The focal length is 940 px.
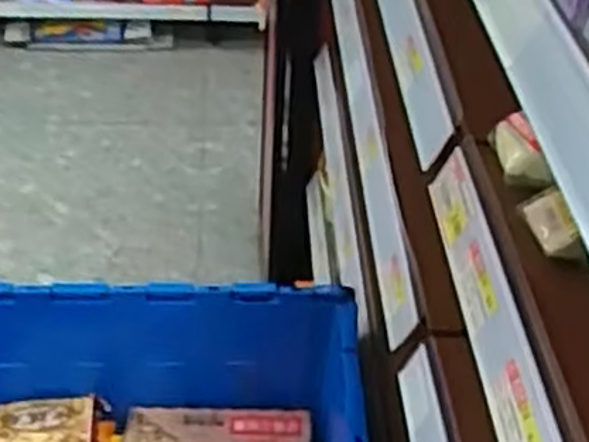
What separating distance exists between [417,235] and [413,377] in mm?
119

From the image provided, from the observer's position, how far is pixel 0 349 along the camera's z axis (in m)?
1.08

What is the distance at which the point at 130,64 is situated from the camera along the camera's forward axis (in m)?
2.75

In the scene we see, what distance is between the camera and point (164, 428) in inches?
43.99

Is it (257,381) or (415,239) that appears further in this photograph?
(257,381)

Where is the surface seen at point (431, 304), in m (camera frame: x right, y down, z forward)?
(0.115, 0.070, 0.790)

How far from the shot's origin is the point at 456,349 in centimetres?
79.6

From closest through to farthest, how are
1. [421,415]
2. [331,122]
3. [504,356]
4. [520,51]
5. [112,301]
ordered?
[520,51]
[504,356]
[421,415]
[112,301]
[331,122]

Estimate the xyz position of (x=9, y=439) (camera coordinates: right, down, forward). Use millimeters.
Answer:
(-304, 235, 1069)

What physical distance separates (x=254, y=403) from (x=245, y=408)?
0.54 inches

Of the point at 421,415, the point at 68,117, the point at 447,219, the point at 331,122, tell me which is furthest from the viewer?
the point at 68,117

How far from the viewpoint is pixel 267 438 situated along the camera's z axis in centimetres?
109.5

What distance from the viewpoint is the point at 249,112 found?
8.768 feet

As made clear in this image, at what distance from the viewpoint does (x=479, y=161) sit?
63.9 cm

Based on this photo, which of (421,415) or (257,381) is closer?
(421,415)

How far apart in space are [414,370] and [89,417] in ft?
1.49

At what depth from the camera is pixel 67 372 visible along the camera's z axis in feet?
3.61

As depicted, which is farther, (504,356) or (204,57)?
(204,57)

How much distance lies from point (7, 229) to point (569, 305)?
2.00 meters

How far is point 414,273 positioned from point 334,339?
25.6 centimetres

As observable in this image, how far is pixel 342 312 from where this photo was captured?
104.3 centimetres

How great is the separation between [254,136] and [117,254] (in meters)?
0.53

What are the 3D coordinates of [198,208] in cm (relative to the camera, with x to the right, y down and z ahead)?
(-22.6, -3.1, 228.6)
